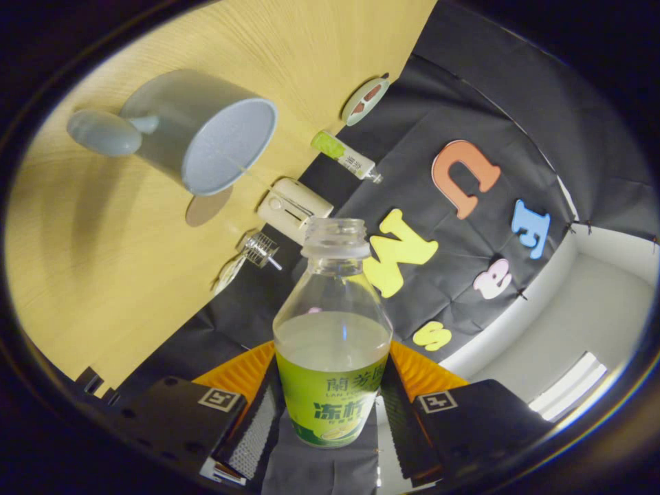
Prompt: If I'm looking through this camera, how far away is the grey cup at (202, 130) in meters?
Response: 0.082

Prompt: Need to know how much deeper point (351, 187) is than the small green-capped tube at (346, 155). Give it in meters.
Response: 0.261

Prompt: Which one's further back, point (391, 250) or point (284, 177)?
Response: point (391, 250)

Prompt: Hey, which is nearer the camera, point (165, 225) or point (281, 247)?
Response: point (165, 225)

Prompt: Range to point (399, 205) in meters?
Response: 0.780

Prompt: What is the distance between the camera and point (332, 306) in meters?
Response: 0.097

